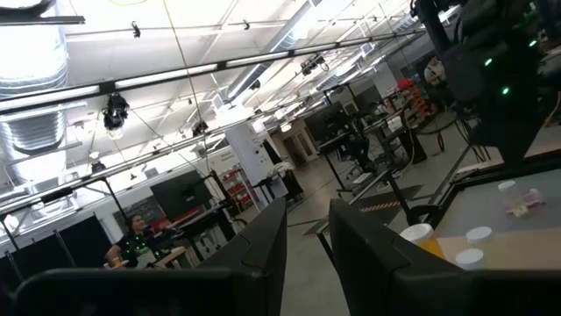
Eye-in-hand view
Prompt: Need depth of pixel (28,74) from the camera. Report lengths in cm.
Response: 197.2 centimetres

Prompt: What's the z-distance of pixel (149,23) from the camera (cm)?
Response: 252.8 centimetres

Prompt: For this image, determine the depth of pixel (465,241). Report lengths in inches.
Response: 18.2 inches

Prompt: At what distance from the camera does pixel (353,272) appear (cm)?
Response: 7.8 centimetres

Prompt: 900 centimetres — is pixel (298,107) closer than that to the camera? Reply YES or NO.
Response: YES

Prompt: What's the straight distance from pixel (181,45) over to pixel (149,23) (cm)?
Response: 48.8 centimetres

